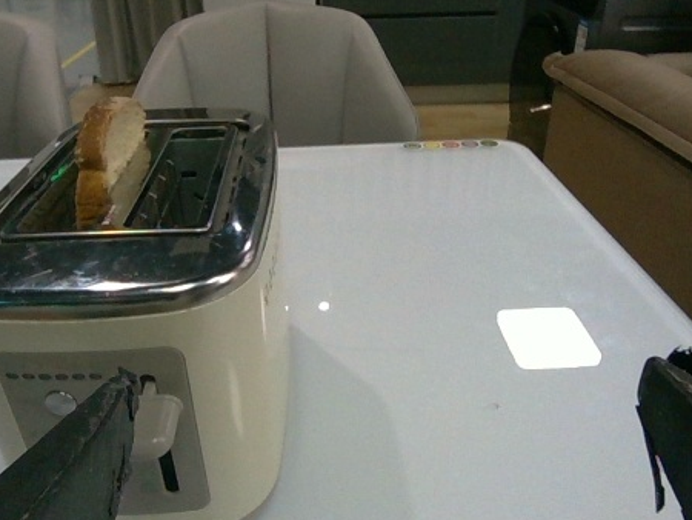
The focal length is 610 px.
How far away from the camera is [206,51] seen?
3.293ft

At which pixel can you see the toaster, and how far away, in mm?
(119, 325), 249 mm

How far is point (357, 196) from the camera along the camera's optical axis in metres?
0.748

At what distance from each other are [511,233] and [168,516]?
0.480m

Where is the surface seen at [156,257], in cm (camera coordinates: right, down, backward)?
(-8.3, -0.1, -26.4)

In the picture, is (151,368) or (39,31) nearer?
(151,368)

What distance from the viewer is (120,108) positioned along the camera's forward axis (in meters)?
0.341

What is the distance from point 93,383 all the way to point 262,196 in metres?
0.126

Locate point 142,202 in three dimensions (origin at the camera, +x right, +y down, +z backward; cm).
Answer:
(-11.4, -3.2, -33.5)

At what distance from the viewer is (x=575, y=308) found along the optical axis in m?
0.561

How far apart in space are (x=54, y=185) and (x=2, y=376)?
120 mm

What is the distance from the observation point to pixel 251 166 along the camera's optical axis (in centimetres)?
35.5

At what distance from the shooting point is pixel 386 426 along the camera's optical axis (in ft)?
1.446

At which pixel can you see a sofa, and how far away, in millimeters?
[680,140], 1218 millimeters

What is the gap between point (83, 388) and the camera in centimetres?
26.3

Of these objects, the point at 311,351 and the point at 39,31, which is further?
the point at 39,31

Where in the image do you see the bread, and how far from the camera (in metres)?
(106, 153), 0.320 metres

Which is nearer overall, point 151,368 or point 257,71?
point 151,368

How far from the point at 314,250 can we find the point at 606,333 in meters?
0.285

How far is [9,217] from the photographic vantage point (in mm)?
299
